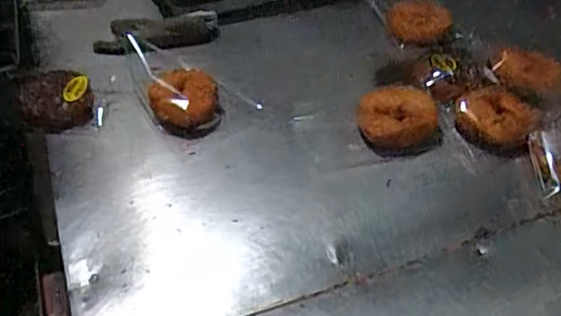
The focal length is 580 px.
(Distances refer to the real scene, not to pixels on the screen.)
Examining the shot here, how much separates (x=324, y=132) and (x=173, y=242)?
24.6 centimetres

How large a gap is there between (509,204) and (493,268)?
0.090 metres

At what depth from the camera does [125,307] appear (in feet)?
1.841

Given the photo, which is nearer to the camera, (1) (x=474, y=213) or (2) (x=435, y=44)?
(1) (x=474, y=213)

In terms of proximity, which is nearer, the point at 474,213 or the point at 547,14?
the point at 474,213

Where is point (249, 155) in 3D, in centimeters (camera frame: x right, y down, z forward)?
(-3.9, -0.3, 72.9)

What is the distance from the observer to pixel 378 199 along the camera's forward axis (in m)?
0.668

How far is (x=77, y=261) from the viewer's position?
1.944ft

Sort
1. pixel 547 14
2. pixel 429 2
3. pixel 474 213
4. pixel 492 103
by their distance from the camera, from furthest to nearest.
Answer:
pixel 547 14 > pixel 429 2 > pixel 492 103 > pixel 474 213

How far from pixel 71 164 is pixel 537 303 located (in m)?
0.564

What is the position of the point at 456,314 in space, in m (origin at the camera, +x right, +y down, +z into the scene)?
(0.169, 0.150, 0.557)

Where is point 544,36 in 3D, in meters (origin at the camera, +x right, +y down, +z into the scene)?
(0.467, -0.216, 1.029)

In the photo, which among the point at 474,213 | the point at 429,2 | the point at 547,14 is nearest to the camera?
the point at 474,213

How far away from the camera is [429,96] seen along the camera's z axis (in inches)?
29.01

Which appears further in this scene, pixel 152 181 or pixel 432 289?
pixel 152 181

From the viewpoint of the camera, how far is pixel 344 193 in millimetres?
673

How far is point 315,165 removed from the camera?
70.4 cm

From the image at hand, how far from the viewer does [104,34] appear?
37.78 inches

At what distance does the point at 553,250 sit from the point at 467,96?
0.226 m

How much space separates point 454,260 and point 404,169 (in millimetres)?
133

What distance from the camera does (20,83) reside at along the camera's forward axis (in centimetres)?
76.5

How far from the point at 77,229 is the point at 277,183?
0.229 m

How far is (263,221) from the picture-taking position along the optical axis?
0.640 meters
